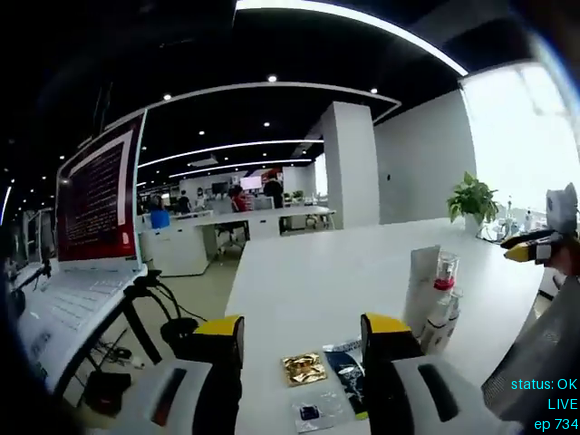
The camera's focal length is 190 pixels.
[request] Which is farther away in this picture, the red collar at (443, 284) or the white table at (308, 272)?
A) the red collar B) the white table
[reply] B
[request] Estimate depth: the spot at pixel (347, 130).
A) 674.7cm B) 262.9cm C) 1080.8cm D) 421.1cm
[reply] B
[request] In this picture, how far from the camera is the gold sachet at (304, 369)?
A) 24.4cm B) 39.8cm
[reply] A
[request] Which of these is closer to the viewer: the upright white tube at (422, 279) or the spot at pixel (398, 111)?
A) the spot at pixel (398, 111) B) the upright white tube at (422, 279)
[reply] B
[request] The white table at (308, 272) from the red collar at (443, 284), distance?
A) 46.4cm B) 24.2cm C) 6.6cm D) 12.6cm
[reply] A
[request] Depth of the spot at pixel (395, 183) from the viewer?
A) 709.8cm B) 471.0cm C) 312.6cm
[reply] C
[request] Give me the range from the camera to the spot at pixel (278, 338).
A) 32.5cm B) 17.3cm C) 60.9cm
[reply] A
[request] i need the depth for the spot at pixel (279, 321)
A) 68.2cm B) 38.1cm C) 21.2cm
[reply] B
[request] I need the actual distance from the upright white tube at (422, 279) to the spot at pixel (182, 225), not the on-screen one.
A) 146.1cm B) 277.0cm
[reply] B
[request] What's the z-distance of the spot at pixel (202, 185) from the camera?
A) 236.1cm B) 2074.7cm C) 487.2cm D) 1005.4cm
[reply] C
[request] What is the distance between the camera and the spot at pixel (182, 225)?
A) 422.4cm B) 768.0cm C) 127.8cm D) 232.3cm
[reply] D
